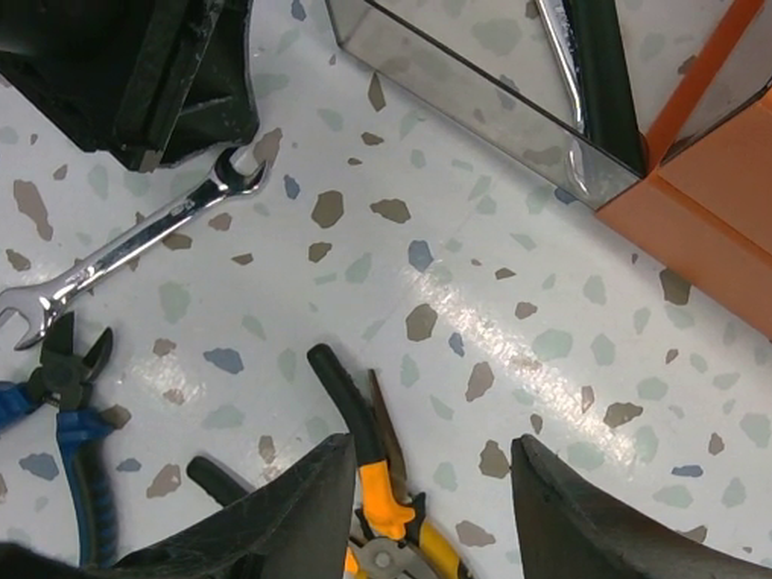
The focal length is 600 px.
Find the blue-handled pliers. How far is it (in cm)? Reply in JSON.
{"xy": [64, 376], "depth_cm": 27.0}
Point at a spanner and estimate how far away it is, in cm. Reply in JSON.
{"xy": [40, 304], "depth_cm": 28.3}
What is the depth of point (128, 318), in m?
0.29
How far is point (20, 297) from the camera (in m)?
0.28
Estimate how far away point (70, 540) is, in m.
0.29
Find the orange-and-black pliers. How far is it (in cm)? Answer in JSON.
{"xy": [391, 515], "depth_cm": 27.2}
